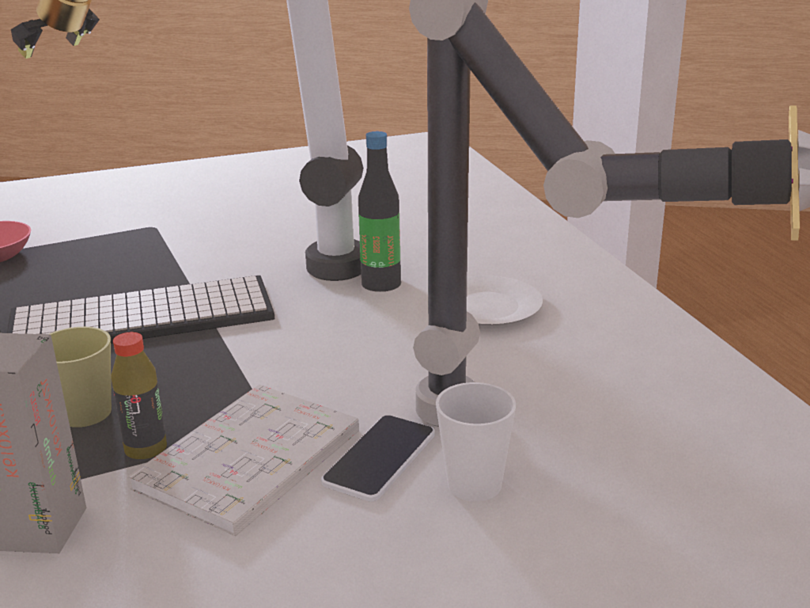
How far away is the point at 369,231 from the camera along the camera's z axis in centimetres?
141.7

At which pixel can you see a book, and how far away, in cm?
[244, 458], 105.8 cm

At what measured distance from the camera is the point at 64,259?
1587mm

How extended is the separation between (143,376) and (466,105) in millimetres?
443

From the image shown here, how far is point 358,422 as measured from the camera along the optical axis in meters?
1.126

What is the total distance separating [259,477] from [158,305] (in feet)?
1.478

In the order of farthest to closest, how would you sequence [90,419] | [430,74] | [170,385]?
[170,385] > [90,419] > [430,74]

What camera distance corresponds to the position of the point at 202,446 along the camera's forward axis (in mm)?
1081

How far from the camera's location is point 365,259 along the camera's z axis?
144.3 centimetres

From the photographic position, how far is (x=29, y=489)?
91.9 cm

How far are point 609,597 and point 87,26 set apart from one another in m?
1.167

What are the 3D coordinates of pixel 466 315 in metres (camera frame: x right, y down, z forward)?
(0.069, 0.013, 1.100)

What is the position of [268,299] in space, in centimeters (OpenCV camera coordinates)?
(-19.5, -0.6, 140.9)

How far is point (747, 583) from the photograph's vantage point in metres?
0.897

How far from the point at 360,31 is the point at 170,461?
3.269m

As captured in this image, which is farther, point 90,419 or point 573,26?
point 573,26

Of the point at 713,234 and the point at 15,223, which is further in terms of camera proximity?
the point at 713,234

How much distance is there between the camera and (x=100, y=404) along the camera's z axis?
1149 millimetres
